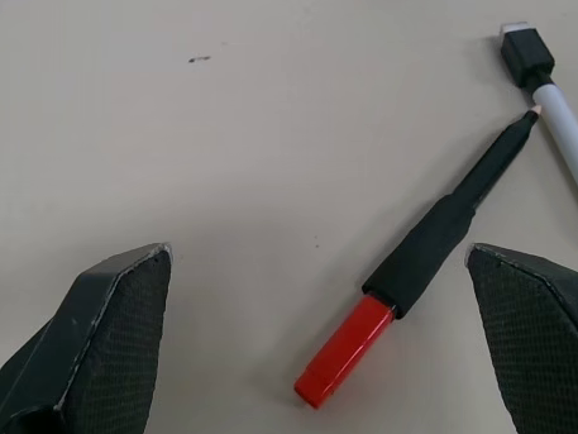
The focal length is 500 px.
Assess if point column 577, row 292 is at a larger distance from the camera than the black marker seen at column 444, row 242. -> no
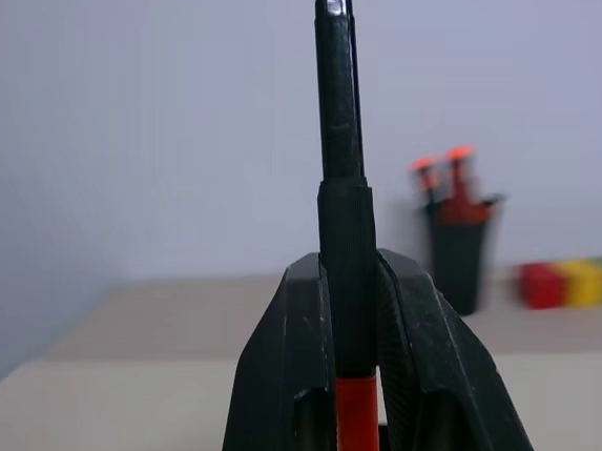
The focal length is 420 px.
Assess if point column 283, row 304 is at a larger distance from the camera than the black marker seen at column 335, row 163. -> no
